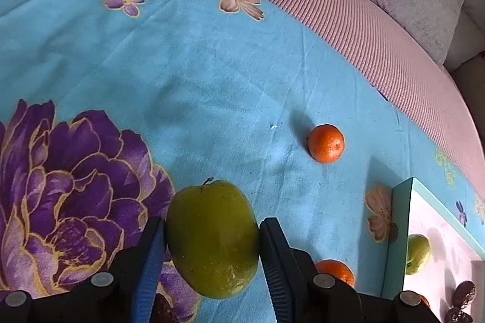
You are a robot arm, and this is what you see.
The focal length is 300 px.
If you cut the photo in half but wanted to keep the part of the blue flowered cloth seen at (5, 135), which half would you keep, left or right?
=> left
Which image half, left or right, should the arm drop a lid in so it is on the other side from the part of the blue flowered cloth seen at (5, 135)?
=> right
